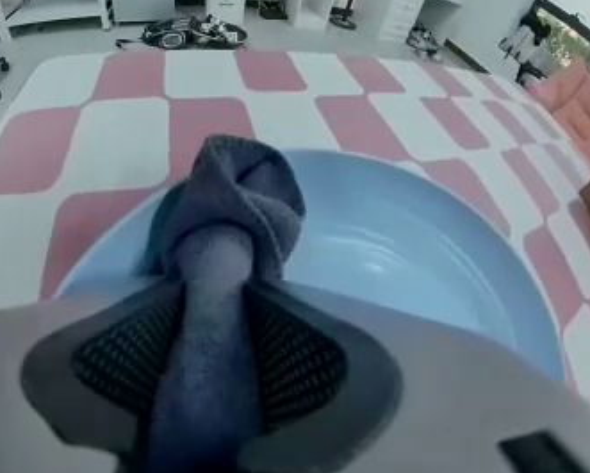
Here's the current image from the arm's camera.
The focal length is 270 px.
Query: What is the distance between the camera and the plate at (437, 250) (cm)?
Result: 17.4
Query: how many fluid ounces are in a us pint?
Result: there are 16 us fluid ounces in a us pint.
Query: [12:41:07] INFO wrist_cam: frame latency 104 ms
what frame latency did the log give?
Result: 104 ms
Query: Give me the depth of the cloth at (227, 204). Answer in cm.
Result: 8.5
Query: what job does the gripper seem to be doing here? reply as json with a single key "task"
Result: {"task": "moving a rolled cloth item into or out of a round dish"}
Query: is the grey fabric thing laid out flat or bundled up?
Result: it's rolled up into a bundle.
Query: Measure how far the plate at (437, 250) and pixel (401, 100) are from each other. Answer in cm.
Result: 18.8
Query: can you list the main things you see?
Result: grey rolled cloth, blue round dish, pink and white checked cover, gripper fingers, white furniture
